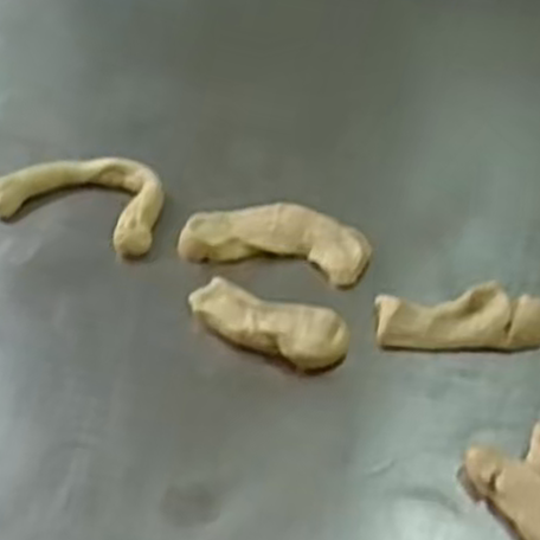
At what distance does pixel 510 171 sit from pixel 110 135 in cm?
35.9

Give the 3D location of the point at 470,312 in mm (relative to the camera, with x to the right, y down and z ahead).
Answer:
(143, 30, 674)

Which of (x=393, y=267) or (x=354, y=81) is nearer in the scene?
(x=393, y=267)

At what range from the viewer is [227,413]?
63.6 cm

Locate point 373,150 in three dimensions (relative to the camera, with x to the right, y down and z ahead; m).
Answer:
(0.092, -0.106, 0.848)

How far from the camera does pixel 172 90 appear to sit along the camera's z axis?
0.882 metres

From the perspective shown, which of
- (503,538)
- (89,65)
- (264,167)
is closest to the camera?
(503,538)

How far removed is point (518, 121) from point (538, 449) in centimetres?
40.5

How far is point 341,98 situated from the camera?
35.12 inches

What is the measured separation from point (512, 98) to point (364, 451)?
0.478 meters

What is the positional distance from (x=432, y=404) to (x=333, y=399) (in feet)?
0.222

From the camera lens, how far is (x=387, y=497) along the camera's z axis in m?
0.586

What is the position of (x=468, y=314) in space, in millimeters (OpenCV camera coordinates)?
(141, 32, 673)

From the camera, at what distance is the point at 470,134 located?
0.874 metres

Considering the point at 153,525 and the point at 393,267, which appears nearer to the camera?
the point at 153,525

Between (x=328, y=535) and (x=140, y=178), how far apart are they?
361mm

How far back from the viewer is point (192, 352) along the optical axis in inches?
26.73

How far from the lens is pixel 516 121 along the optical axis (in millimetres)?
904

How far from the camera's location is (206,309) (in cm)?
68.5

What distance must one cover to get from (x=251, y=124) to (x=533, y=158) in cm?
25.2

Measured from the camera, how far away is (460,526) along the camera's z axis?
1.871 feet

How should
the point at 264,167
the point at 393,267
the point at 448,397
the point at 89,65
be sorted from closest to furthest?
the point at 448,397 < the point at 393,267 < the point at 264,167 < the point at 89,65

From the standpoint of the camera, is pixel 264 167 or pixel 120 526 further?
pixel 264 167
